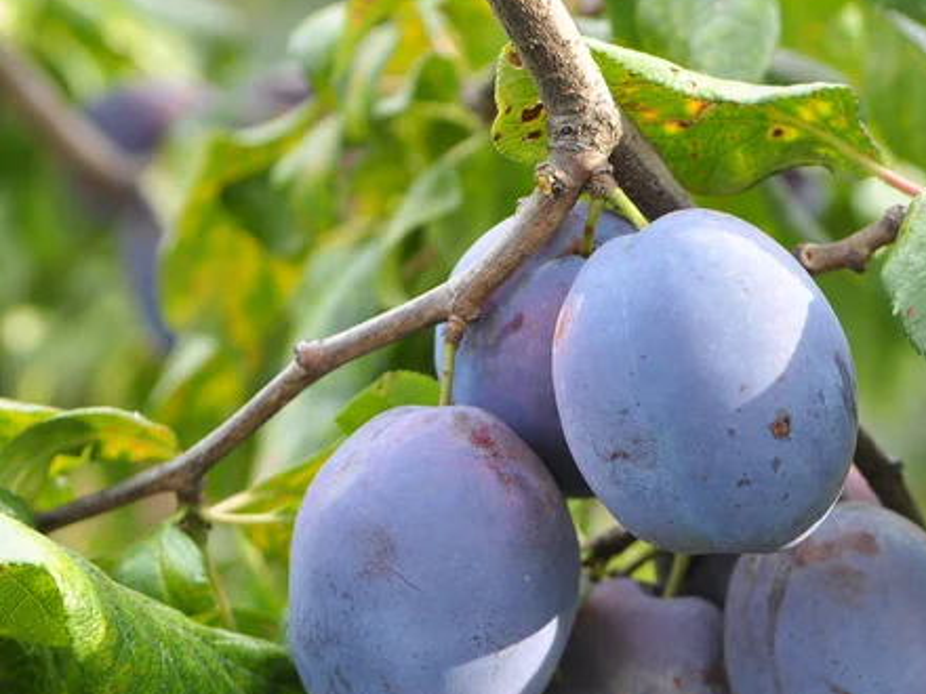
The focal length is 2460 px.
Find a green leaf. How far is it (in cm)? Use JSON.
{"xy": [699, 120], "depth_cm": 36.3}
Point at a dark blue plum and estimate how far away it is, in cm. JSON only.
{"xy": [430, 583], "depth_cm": 33.8}
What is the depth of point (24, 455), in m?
0.381
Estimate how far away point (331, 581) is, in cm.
34.1
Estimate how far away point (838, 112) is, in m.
0.367
